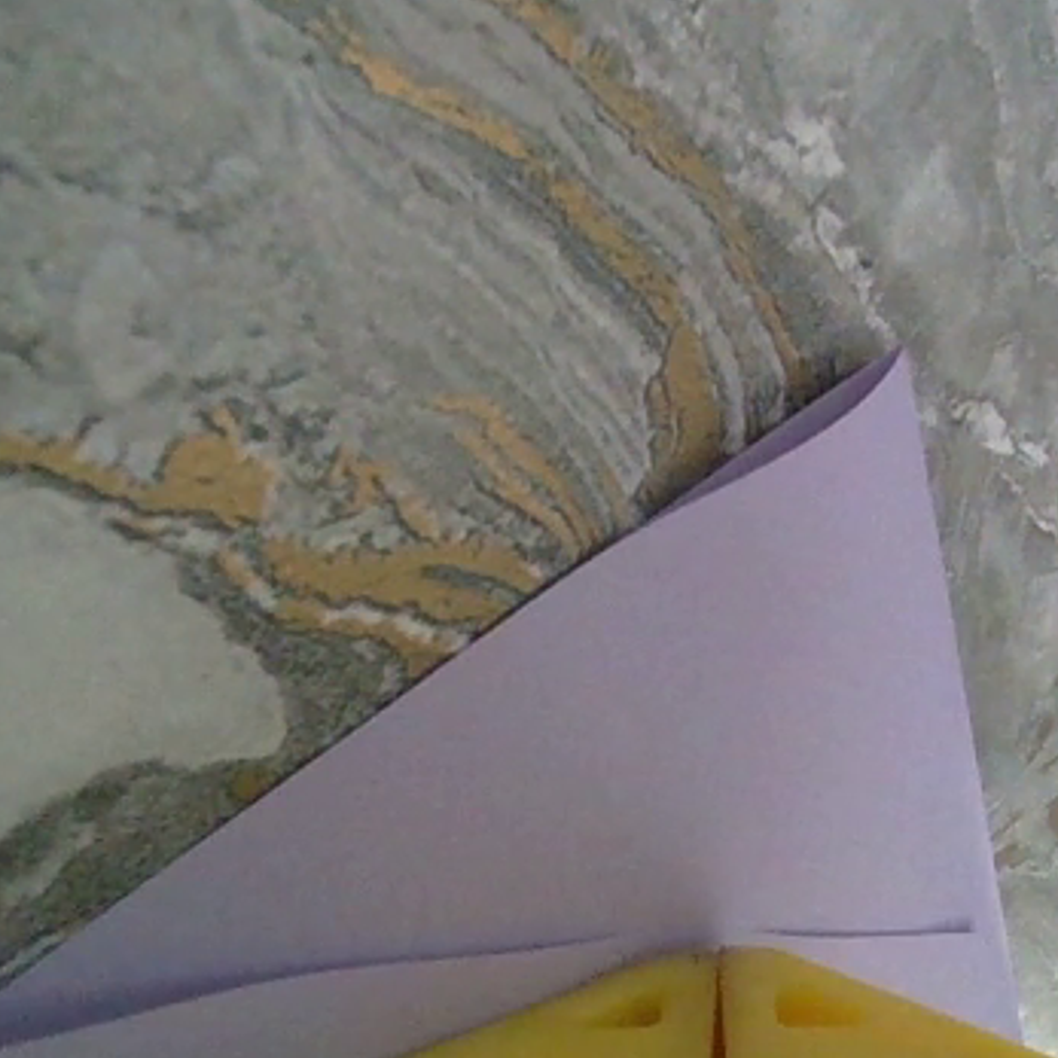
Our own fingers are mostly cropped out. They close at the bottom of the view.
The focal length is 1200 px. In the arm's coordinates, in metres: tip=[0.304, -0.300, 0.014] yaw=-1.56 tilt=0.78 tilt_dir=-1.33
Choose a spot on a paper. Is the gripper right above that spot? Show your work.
Paper: pixel (708, 748)
Where the gripper would land: (692, 1005)
Error right in the image: about -0.001 m
Error up in the image: about 0.024 m
Image right, in the arm's axes = (cos(yaw), sin(yaw)) = (cos(-1.56), sin(-1.56)) = (0.011, -1.000)
Image up, in the arm's axes = (-sin(yaw), cos(yaw)) = (1.000, 0.011)
Move = error right * image right + error up * image up = -0.001 * (0.011, -1.000) + 0.024 * (1.000, 0.011) = (0.024, 0.001) m
New position = tip + move = (0.304, -0.300) + (0.024, 0.001) = (0.328, -0.299) m
Distance to move = sqrt(0.024^2 + 0.001^2) = 0.024 m
Lined up (within 0.02 m)? 0.024 >= 0.02, so no
